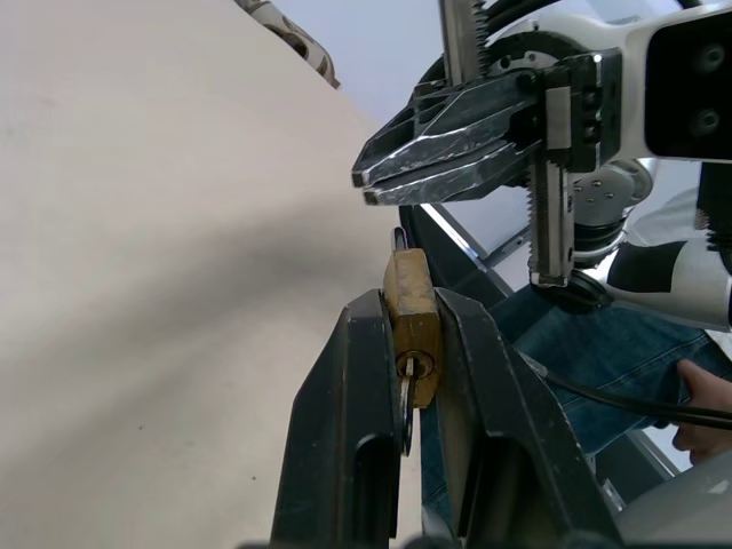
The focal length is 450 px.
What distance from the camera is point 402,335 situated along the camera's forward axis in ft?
0.28

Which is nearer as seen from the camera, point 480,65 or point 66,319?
point 480,65

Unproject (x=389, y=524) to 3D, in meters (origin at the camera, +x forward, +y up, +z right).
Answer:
(0.067, -0.037, 0.003)

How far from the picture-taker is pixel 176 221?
0.923ft

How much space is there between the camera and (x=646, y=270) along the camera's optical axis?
1.136 ft

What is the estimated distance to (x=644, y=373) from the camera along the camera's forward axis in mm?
807

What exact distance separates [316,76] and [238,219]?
0.39 meters

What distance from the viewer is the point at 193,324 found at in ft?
0.80

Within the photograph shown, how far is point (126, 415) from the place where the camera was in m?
0.19

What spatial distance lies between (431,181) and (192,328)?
0.588ft

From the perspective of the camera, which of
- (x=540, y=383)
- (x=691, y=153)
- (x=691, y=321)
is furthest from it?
(x=691, y=321)

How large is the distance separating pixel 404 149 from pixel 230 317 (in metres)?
0.19

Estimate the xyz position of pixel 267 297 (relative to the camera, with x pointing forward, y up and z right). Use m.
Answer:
(0.294, -0.014, -0.065)

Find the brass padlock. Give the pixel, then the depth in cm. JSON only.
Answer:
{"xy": [411, 324], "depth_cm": 8.6}

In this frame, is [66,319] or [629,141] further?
[66,319]

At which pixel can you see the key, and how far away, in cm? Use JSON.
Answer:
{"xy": [408, 395], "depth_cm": 8.8}

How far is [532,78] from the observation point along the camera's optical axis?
13.3cm

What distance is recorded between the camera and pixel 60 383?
0.18 metres

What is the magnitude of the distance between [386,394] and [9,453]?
0.17m
